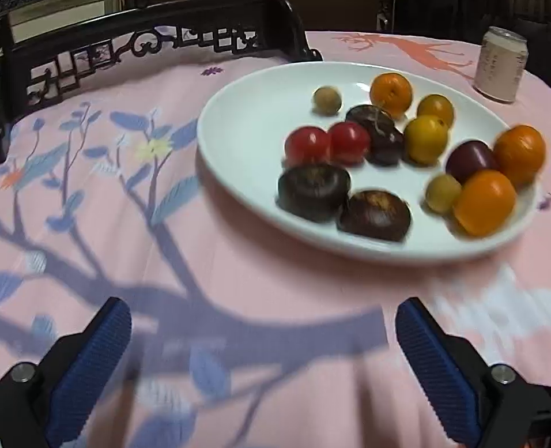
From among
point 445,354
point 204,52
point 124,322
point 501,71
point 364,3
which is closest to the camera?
point 445,354

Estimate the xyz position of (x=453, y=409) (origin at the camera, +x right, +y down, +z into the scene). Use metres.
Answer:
(0.046, 0.048, 0.074)

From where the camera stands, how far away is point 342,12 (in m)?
0.975

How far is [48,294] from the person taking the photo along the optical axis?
171 mm

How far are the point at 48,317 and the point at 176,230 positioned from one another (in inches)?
3.60

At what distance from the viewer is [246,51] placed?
422 millimetres

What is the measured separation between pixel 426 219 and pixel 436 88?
175mm

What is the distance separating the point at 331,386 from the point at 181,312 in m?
0.080

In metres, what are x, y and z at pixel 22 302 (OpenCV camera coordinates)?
(-0.146, 0.049, 0.165)

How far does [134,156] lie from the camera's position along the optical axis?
0.265 meters

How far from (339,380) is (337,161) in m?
0.154

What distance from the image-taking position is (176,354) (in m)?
0.151

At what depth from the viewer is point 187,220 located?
20.8 cm

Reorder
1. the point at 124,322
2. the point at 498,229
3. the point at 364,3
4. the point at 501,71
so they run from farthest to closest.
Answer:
the point at 364,3
the point at 501,71
the point at 498,229
the point at 124,322

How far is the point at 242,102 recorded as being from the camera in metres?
0.282

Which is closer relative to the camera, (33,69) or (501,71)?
(33,69)

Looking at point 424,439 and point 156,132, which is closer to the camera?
point 424,439

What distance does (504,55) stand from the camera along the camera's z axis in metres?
0.335

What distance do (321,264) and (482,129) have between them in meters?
0.207

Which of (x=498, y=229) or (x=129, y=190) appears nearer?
(x=498, y=229)

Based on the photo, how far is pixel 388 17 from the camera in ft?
3.265

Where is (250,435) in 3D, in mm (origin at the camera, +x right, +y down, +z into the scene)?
(-9, 87, 128)

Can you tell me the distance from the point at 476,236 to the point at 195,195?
179 mm
